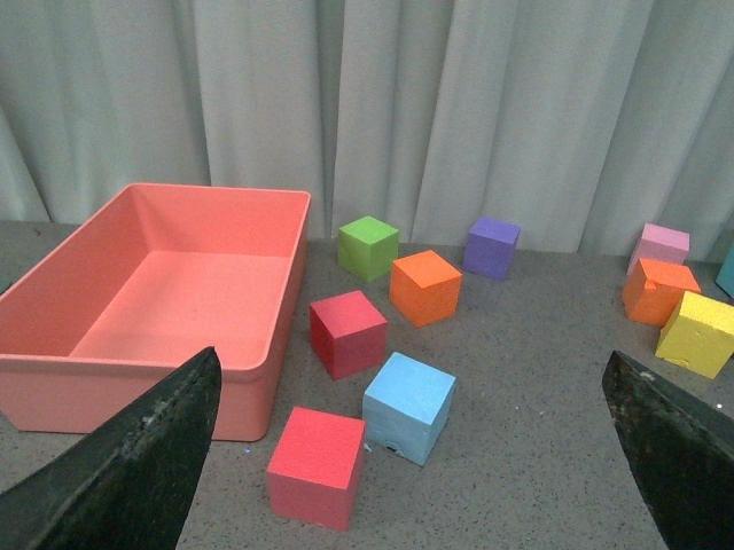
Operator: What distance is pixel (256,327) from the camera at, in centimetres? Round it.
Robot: 54 centimetres.
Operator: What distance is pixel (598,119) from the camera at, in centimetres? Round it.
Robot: 61 centimetres.
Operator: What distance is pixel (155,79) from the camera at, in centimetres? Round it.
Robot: 60 centimetres.
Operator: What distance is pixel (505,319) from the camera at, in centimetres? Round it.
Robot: 58 centimetres.
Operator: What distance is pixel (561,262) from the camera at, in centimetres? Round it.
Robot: 70 centimetres.
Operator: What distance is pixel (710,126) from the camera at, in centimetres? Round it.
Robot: 63 centimetres.
